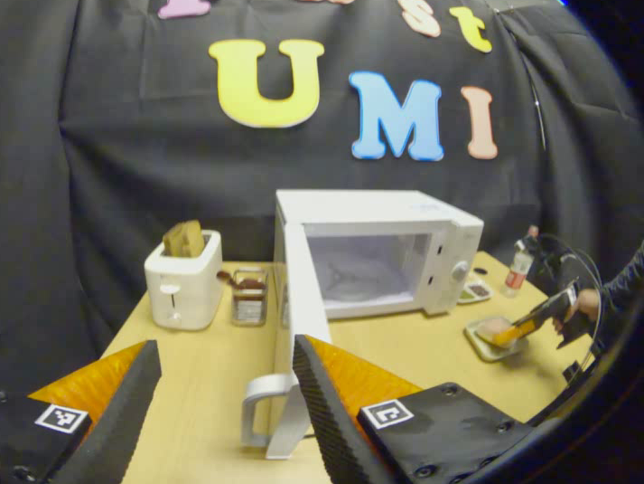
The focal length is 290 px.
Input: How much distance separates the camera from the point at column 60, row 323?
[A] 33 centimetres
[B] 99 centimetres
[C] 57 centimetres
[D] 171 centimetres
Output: [C]
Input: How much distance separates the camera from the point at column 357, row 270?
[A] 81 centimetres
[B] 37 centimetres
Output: [A]
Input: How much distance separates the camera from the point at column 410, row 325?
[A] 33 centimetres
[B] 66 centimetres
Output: [B]
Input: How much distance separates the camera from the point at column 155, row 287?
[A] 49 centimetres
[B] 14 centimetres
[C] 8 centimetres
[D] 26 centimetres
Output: [A]
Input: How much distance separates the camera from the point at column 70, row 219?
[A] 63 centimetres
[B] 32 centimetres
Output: [A]
